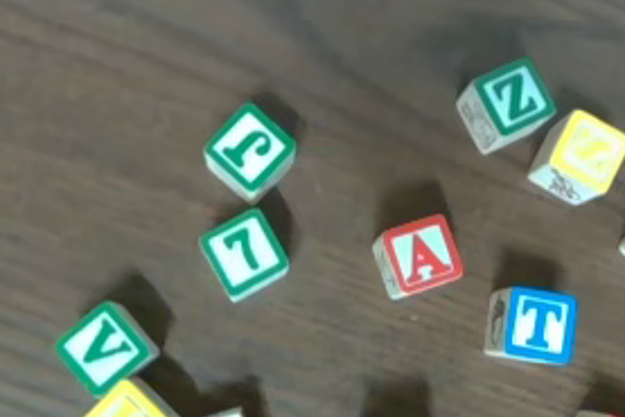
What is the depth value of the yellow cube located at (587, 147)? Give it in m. 0.33 m
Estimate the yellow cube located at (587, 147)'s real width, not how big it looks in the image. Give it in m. 0.04 m
